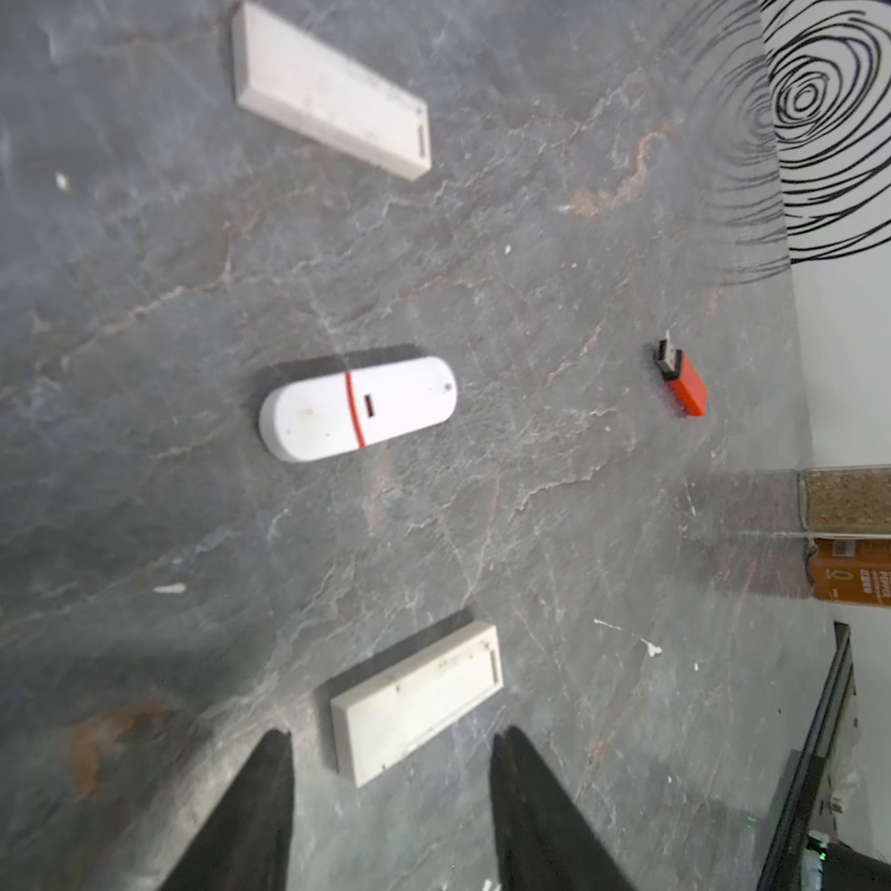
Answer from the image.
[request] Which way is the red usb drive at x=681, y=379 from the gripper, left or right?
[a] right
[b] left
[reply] a
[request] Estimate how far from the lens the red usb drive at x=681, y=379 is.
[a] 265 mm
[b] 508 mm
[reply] a
